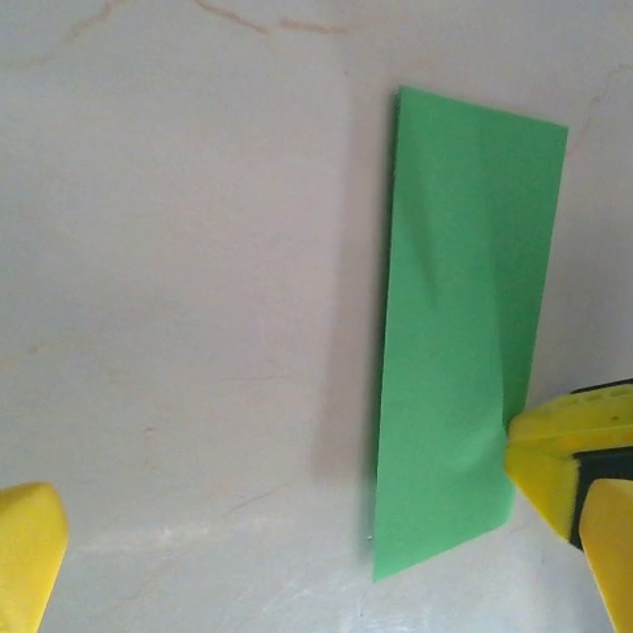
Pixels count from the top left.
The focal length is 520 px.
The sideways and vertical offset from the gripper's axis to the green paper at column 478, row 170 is 68 mm right and 32 mm up.
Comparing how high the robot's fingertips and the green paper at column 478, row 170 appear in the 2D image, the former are lower.
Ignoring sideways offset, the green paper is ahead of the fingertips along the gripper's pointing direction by 157 mm.
